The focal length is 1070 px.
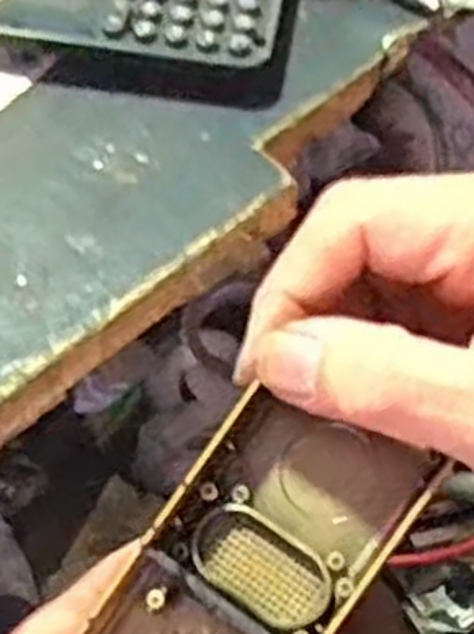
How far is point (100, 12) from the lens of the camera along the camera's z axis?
0.959 ft

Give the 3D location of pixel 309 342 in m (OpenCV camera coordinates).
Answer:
(0.017, 0.006, 0.250)

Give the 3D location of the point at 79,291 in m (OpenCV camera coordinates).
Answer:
(-0.038, -0.006, 0.258)

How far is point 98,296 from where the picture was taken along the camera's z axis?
25.8 cm

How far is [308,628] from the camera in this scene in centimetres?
25.8

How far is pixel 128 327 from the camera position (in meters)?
0.27

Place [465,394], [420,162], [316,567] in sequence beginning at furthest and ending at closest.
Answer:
1. [420,162]
2. [316,567]
3. [465,394]

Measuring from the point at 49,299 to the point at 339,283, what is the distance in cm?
6.9

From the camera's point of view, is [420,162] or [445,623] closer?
[445,623]

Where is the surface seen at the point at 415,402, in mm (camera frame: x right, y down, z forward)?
(39, 19, 235)

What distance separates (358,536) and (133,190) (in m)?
0.10

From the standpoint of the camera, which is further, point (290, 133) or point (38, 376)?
point (290, 133)

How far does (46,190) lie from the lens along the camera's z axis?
274 mm

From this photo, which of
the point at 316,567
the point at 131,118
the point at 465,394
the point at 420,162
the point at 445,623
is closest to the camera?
the point at 465,394

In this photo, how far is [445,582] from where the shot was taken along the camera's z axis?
1.387ft

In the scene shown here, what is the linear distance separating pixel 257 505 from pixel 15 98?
4.90 inches

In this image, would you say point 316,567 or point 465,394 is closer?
point 465,394

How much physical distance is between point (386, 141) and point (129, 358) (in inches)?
6.41

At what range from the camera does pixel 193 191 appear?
27.8cm

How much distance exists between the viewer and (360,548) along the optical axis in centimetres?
26.2

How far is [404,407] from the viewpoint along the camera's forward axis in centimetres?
23.6

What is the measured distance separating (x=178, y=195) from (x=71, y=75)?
48 millimetres
